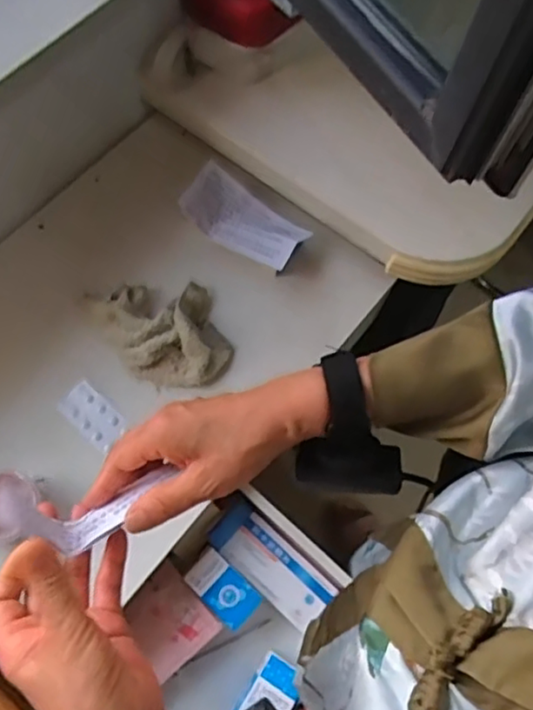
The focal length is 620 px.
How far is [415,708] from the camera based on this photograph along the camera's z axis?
27.2 cm

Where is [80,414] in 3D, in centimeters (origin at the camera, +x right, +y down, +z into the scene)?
(-20.1, 6.5, 66.3)

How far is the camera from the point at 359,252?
2.423ft

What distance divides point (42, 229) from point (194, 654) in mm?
522

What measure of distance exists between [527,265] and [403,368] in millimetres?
1462

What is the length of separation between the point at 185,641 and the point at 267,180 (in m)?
0.525

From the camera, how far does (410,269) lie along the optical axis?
689 millimetres

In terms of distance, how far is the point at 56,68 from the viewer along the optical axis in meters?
0.717

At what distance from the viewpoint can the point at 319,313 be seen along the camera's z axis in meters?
0.720

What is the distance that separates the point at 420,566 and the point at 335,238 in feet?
1.564

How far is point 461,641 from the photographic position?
291mm

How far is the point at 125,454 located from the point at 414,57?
1.250ft

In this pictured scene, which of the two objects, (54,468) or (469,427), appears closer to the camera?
(469,427)

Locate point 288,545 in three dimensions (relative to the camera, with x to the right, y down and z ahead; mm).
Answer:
(24, 213, 695)

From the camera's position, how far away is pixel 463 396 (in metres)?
0.375

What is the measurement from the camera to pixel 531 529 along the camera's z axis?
0.309 m

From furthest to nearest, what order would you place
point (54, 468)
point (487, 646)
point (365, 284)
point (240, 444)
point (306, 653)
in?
point (365, 284), point (54, 468), point (306, 653), point (240, 444), point (487, 646)

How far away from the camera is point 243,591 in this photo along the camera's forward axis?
66.0 centimetres

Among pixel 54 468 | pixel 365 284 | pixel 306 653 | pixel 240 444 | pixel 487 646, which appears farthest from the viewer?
pixel 365 284

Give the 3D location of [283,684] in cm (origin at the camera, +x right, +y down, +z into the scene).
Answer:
(1.7, 33.8, 63.7)

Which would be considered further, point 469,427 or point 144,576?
point 144,576

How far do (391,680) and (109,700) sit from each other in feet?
0.474

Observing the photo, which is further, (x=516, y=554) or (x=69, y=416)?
(x=69, y=416)
